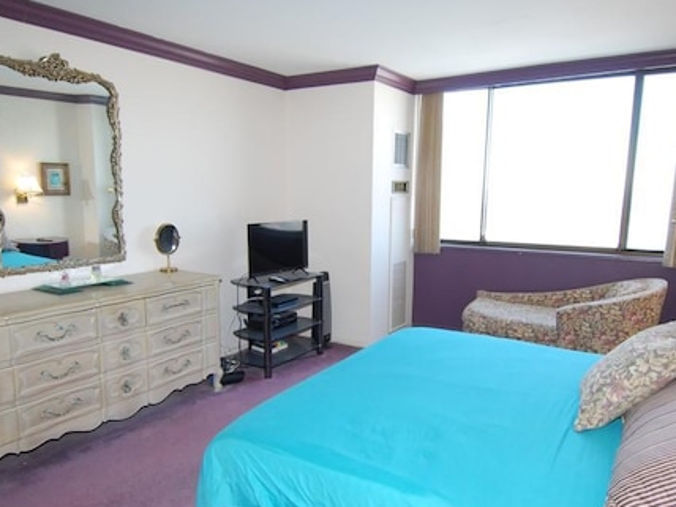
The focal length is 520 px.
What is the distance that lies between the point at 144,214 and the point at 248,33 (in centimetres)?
152

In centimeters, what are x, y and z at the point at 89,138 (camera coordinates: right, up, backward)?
(-169, 78, -356)

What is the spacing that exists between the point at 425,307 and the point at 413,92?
223 cm

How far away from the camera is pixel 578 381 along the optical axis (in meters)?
2.46

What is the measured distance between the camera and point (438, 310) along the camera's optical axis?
5.54 meters

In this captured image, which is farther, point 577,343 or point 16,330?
point 577,343

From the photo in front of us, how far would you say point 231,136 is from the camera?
469cm

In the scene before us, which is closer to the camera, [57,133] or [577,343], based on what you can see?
[57,133]

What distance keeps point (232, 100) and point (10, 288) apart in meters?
2.44

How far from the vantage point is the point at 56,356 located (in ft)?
9.30

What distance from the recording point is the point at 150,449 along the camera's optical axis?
10.0 ft

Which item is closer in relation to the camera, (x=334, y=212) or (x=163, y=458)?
(x=163, y=458)

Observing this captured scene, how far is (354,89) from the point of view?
484 cm

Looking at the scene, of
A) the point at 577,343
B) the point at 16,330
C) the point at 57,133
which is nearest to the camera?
the point at 16,330

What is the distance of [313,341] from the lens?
16.2ft

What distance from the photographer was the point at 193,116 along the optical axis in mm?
4307

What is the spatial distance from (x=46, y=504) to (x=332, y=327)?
309 cm

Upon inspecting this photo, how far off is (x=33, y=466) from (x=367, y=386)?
1973mm

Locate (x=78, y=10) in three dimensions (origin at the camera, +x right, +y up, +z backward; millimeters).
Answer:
(-1624, 1512, -3312)

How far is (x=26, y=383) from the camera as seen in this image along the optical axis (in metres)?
2.70

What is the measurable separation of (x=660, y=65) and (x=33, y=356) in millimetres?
4974

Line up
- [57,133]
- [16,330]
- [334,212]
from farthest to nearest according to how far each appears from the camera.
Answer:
[334,212] > [57,133] > [16,330]

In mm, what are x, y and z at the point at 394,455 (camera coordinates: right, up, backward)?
(194, -704, -1775)
